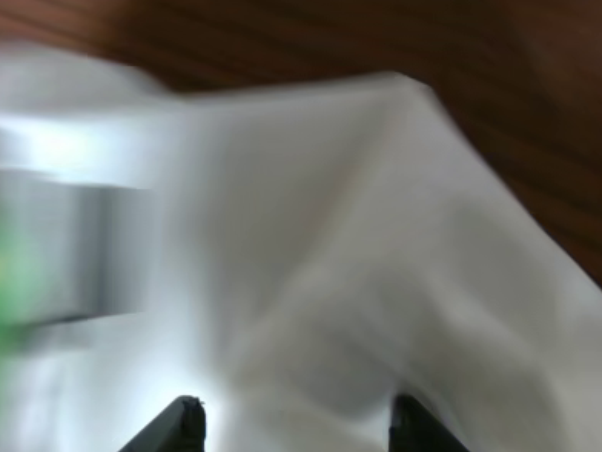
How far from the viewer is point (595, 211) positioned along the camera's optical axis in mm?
162

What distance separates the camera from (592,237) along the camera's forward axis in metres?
0.163

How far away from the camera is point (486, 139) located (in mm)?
161

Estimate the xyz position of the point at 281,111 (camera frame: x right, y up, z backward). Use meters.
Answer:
(-0.006, 0.037, -0.165)

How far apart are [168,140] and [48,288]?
0.242 feet

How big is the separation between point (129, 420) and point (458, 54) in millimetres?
175

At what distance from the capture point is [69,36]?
6.66 inches

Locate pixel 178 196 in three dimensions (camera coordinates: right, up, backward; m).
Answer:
(-0.042, 0.010, -0.173)

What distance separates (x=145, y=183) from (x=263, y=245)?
0.153ft

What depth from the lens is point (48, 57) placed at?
171 mm

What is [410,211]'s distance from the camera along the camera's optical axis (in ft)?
0.538

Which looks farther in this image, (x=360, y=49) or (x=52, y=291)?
(x=52, y=291)

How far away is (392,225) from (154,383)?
4.17 inches

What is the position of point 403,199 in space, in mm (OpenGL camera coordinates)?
(33, 9, -164)

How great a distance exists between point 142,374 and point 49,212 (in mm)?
69

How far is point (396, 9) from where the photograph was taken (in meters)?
0.158

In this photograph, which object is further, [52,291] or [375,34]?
[52,291]

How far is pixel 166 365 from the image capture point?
0.182 metres

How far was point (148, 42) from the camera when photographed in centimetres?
16.7

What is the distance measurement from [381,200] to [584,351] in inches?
3.39
